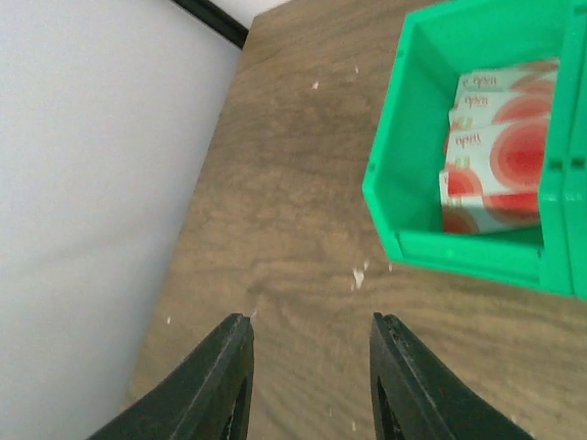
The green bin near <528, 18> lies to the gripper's right.
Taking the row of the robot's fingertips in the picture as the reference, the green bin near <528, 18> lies above it.
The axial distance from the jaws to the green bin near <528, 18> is 21.2 centimetres.
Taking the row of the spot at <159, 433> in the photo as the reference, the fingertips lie above it.
